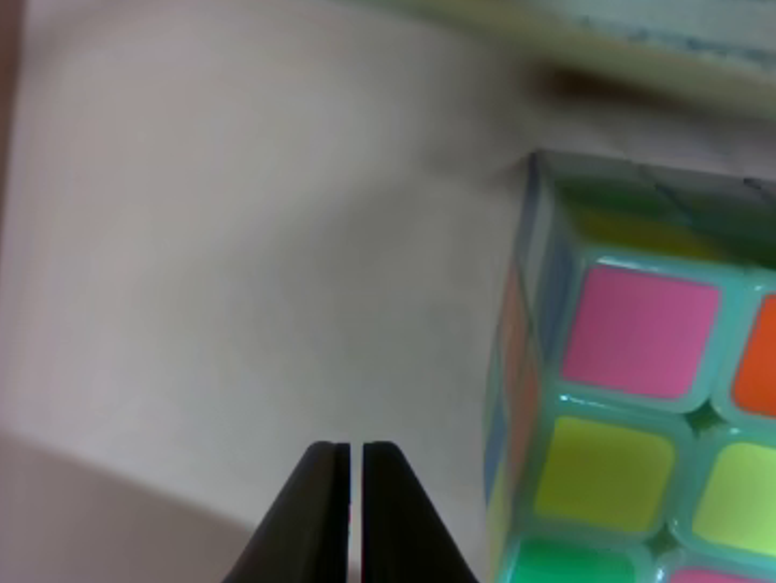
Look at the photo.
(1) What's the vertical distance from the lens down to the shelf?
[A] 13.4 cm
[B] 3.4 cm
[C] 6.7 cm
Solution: A
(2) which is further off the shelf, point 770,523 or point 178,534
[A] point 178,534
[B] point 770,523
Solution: B
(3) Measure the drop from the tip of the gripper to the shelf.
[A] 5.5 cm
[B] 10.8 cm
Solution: A
